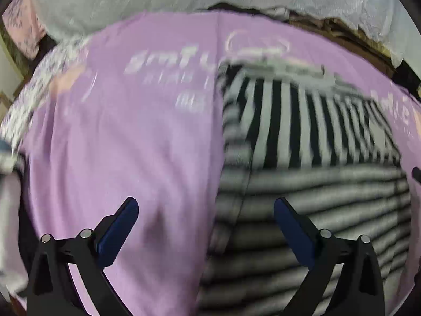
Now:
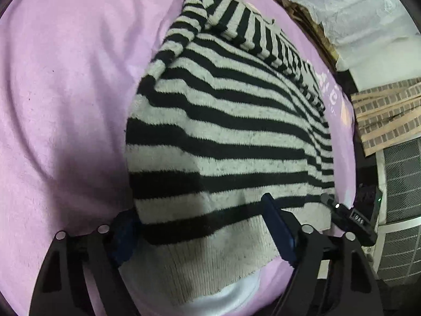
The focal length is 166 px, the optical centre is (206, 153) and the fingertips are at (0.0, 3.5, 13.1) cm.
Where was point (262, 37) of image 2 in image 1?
[320, 127]
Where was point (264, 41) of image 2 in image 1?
[323, 134]
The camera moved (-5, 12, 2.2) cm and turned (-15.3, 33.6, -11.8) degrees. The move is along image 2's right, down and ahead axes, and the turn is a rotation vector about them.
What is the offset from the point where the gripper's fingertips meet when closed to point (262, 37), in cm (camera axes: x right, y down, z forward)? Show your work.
In image 1: (320, 127)
Lens distortion: too large to triangulate
Depth by eye ≈ 20.6 cm
Right of the camera ≈ 9.0 cm
Down from the camera ≈ -18.6 cm
Offset = (right, down, depth) - fingertips = (9.0, -18.6, 20.6) - (0.0, 3.5, 13.1) = (9.0, -22.1, 7.5) cm
Between the fingers? no
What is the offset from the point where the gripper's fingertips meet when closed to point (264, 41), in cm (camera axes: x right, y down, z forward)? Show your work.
In image 1: (323, 134)
Lens distortion: too large to triangulate
Depth by eye ≈ 20.4 cm
Right of the camera ≈ 9.1 cm
Down from the camera ≈ -17.4 cm
Offset = (right, down, depth) - fingertips = (9.1, -17.4, 20.4) - (0.0, 3.5, 13.1) = (9.1, -20.9, 7.3) cm
Between the fingers? no
